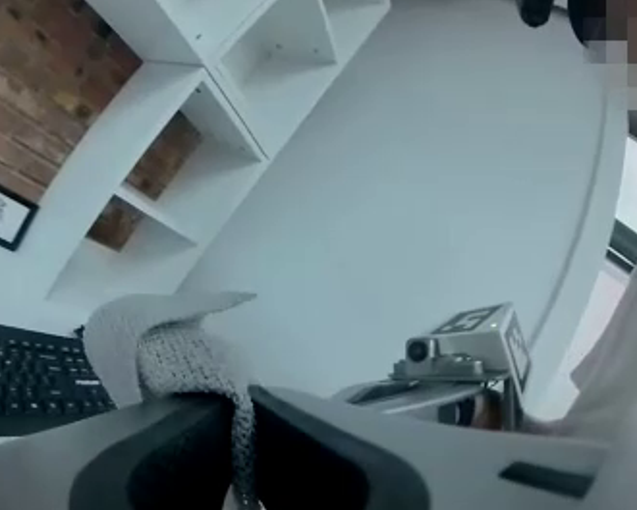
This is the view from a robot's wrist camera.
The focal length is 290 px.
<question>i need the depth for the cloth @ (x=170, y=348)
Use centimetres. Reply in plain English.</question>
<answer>Relative to the camera, the cloth @ (x=170, y=348) sits at a depth of 8.9 centimetres.</answer>
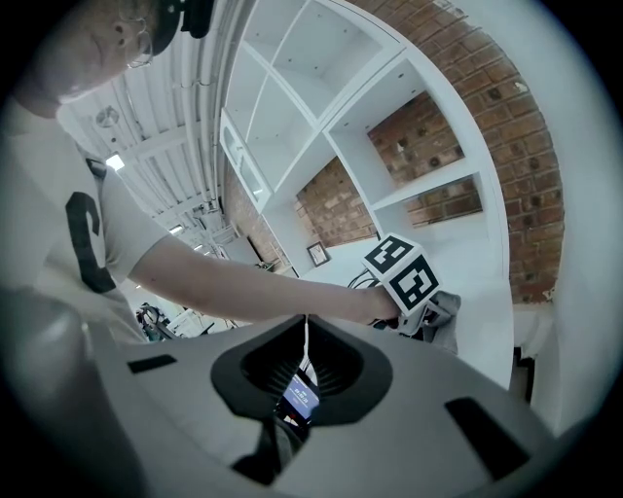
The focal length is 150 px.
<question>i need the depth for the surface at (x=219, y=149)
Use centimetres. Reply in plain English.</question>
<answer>Relative to the camera, the surface at (x=219, y=149) sits at a depth of 162.4 centimetres.</answer>
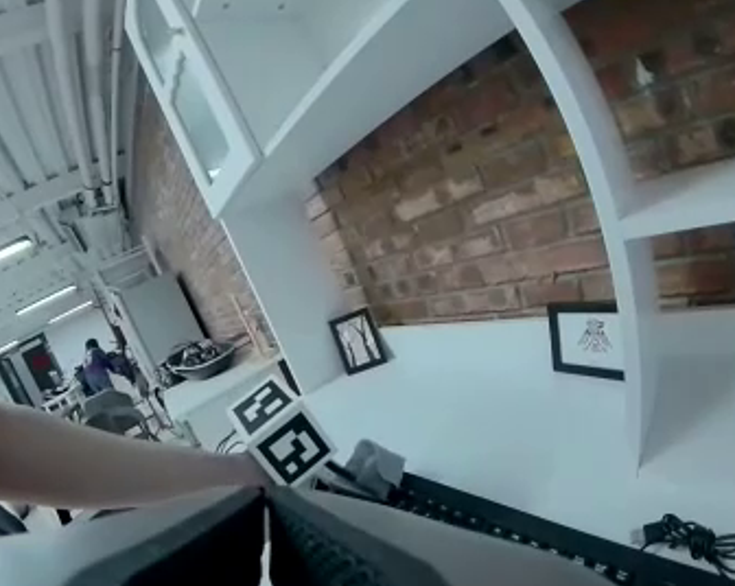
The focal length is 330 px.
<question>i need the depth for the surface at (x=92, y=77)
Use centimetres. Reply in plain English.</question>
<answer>Relative to the camera, the surface at (x=92, y=77) sits at a depth of 127.5 centimetres.</answer>
